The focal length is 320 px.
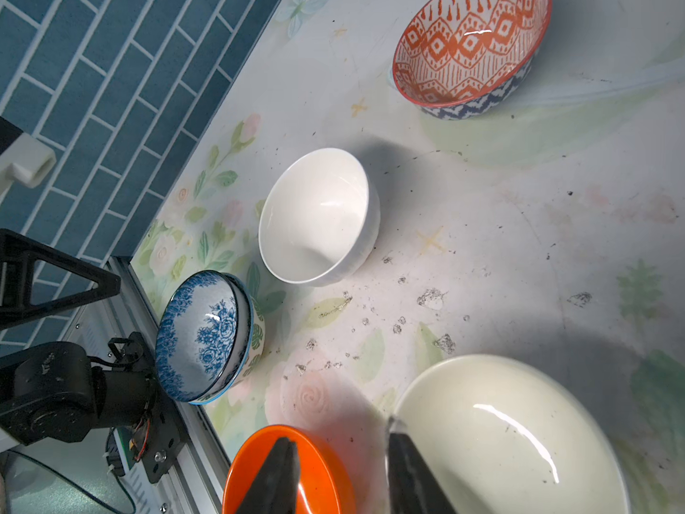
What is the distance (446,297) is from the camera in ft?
0.887

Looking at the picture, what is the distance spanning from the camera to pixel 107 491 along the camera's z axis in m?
0.413

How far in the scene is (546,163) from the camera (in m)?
0.263

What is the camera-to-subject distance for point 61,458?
0.491m

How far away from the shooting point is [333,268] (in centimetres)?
25.5

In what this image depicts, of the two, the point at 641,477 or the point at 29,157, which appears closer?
the point at 641,477

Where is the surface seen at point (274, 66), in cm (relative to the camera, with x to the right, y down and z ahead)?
(-10.7, -27.5, 50.3)

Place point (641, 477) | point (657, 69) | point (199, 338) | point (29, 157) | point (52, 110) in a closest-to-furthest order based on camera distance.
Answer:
1. point (641, 477)
2. point (29, 157)
3. point (657, 69)
4. point (199, 338)
5. point (52, 110)

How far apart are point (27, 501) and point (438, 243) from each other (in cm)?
75.3

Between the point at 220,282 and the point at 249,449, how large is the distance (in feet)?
0.482

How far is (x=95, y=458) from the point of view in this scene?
17.59 inches

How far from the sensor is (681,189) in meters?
0.218

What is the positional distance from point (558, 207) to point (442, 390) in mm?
155

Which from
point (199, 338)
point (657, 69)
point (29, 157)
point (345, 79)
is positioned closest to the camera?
point (29, 157)

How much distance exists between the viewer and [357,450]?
0.269 m

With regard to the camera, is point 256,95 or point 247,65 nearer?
point 256,95

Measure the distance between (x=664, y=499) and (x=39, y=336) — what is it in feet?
2.797

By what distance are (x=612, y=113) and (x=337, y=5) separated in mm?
379

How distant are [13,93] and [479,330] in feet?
2.126

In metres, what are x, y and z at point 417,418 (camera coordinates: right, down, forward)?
(0.049, 0.099, 0.213)

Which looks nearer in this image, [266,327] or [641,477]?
[641,477]

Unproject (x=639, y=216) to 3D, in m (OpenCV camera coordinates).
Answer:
(0.198, -0.025, 0.224)

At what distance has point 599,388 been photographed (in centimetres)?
20.8
